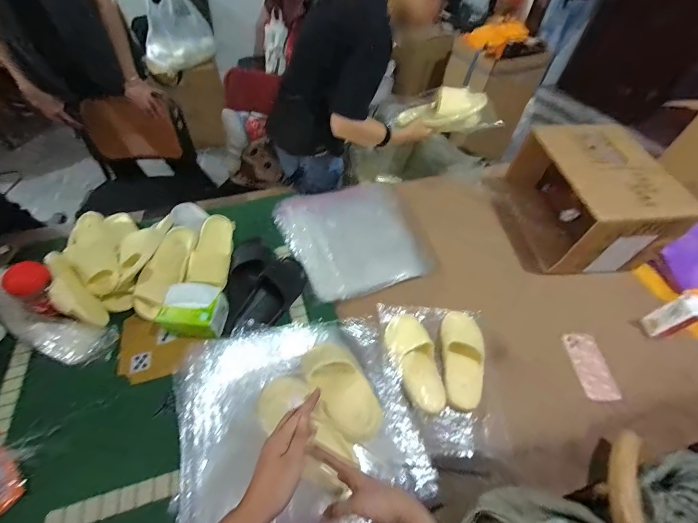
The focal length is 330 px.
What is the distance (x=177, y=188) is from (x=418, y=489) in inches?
64.36

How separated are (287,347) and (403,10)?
2.956ft

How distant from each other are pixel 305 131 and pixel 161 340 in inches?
29.32

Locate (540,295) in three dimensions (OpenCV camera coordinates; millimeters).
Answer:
(560, 100, 951)

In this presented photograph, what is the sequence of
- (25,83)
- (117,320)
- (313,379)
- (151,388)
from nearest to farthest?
(313,379)
(151,388)
(117,320)
(25,83)

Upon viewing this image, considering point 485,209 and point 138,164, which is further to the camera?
point 138,164

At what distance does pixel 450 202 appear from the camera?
1.065 m

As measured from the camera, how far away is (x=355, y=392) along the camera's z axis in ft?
1.969

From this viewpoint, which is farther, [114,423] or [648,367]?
[648,367]

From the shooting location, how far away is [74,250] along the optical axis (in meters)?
0.867

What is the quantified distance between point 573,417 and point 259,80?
1.513 m

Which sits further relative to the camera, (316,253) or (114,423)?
(316,253)

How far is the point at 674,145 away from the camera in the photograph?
5.265 feet

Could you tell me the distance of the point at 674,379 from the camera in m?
0.739

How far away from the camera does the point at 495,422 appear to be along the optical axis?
68.2cm

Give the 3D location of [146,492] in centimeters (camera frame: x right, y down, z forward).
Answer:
(-37.1, 42.4, 59.8)

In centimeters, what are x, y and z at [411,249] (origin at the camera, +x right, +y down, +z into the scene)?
(19.8, -4.0, 103.4)

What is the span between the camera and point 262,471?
0.369m

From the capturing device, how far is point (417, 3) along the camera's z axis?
0.837 metres

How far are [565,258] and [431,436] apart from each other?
1.917 ft

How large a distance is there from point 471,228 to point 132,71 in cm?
135.1

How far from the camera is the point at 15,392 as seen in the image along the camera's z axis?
69.9cm

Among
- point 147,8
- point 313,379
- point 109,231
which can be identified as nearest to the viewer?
point 313,379
